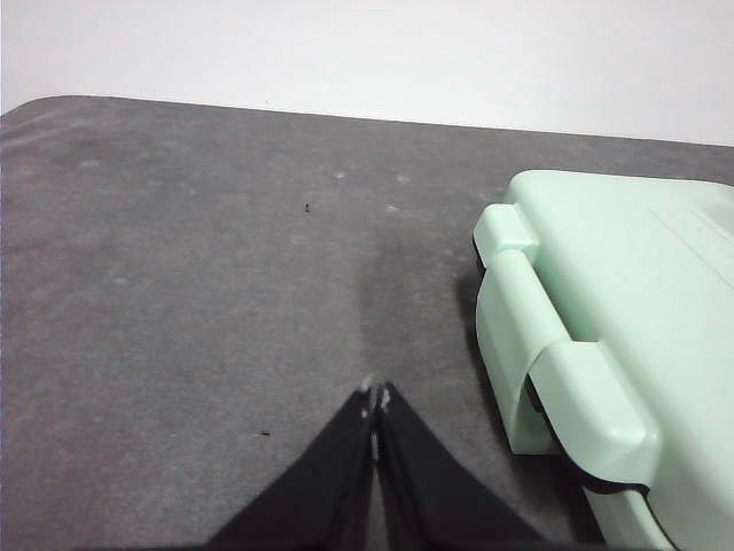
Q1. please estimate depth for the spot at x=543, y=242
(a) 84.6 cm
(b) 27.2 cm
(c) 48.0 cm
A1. b

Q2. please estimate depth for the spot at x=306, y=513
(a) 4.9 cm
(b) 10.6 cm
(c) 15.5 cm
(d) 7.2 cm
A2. d

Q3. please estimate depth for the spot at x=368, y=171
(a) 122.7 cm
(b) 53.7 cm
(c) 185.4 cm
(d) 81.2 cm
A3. b

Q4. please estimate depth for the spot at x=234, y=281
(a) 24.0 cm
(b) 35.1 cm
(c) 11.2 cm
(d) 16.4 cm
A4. b

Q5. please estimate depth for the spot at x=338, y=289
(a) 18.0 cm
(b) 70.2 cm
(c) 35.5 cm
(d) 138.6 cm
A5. c

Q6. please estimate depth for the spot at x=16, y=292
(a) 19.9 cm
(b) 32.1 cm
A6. b

